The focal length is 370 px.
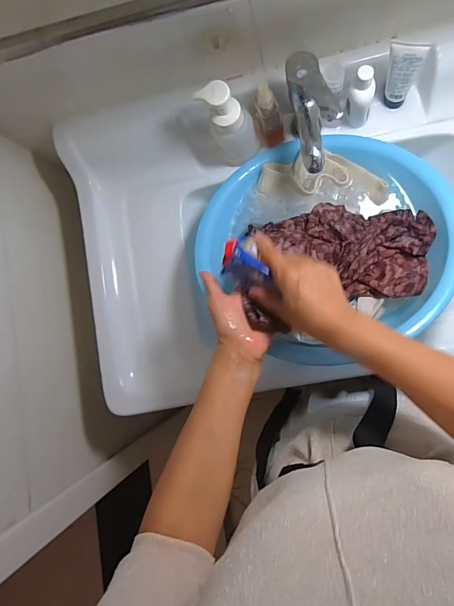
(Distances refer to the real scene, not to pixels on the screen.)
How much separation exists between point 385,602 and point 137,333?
0.531m

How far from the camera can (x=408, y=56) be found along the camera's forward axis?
0.461 meters

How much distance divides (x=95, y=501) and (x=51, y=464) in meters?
0.132

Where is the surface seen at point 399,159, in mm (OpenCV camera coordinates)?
(270, -225, 542)

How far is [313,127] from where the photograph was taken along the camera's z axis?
493mm

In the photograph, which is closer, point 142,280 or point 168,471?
point 168,471

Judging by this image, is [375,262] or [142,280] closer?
[375,262]

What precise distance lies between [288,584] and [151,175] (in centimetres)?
59.6

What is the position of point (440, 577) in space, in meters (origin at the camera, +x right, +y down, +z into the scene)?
(0.111, 0.140, 0.190)

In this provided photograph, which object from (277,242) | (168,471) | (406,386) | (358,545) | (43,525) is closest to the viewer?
(358,545)

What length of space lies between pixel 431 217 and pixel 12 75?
2.273ft

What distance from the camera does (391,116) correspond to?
0.596m

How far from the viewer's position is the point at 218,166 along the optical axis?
0.642 m

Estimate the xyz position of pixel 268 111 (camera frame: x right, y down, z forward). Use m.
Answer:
(0.063, -0.287, 0.536)

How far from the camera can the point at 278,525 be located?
0.819 ft

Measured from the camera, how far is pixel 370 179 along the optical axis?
560mm

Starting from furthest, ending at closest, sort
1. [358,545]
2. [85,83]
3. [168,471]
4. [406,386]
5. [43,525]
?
[85,83], [43,525], [168,471], [406,386], [358,545]

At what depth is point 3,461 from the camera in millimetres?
584

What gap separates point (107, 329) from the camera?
66.0 cm

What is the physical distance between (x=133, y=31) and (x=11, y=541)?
0.855 m

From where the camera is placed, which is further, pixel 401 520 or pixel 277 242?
pixel 277 242

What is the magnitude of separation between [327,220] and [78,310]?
0.509 m

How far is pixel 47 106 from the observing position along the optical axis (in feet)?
2.258
